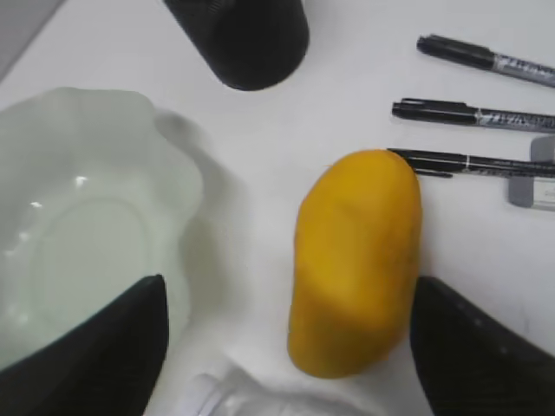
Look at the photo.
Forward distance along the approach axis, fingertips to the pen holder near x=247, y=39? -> Looking down the gripper's axis, the fingertips are behind the pen holder near x=247, y=39 by 7.0 inches.
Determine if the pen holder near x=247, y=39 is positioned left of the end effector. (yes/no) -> Yes
